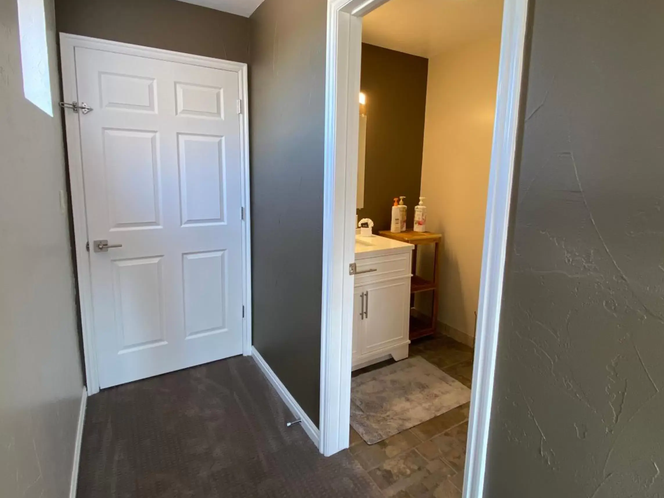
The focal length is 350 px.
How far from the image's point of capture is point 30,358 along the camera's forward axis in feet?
3.10

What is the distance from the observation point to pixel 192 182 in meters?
2.22

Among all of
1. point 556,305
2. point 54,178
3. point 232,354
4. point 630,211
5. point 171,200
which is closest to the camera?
point 630,211

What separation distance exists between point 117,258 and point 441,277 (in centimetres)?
243

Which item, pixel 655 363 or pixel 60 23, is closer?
pixel 655 363

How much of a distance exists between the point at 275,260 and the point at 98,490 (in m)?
1.29

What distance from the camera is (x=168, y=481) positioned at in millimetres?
1640

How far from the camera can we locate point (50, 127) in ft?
4.91

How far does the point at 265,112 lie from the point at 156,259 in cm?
114

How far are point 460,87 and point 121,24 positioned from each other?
2.35m

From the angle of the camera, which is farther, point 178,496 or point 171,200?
point 171,200

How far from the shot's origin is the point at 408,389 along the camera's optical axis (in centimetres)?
233

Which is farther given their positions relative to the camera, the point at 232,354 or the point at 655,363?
the point at 232,354

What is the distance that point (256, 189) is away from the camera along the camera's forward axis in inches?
90.6

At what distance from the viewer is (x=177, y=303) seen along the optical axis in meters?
2.34

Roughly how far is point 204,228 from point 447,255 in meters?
1.94

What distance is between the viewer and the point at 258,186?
7.44 feet

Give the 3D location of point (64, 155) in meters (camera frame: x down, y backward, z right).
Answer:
(-0.51, -1.84, -1.43)

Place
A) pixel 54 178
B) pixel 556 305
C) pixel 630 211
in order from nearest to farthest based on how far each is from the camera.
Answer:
1. pixel 630 211
2. pixel 556 305
3. pixel 54 178

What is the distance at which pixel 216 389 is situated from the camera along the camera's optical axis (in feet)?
7.48

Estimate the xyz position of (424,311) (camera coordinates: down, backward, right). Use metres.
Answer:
(0.54, -3.24, 0.83)

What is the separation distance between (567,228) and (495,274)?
195 mm

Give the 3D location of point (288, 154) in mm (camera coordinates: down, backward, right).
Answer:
(-512, -1846, -233)
